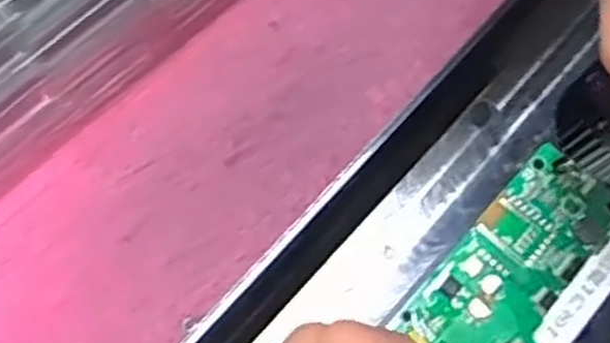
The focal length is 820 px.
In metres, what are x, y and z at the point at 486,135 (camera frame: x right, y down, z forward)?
(0.065, -0.013, 0.296)

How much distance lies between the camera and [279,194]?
1.000 feet

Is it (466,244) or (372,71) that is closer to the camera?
(466,244)

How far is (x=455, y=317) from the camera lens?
278 mm

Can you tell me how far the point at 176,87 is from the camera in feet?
1.047

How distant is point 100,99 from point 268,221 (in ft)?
0.262

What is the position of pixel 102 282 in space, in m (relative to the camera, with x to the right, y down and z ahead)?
(-0.072, 0.039, 0.298)

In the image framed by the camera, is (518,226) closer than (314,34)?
Yes

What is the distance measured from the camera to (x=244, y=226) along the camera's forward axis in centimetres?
30.1

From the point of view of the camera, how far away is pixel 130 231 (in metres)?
0.302

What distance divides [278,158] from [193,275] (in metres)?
0.053

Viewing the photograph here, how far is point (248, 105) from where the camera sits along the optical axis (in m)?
0.318

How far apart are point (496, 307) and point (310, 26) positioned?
128 millimetres

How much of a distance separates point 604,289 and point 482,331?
44mm

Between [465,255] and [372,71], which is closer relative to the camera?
[465,255]

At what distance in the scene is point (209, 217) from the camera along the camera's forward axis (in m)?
0.304

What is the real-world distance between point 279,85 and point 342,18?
1.49 inches

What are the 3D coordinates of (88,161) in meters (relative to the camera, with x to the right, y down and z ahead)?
(-0.081, -0.004, 0.310)

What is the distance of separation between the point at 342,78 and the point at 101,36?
0.301 ft

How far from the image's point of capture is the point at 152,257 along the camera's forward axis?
0.299m

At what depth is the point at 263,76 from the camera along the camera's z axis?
0.321 meters
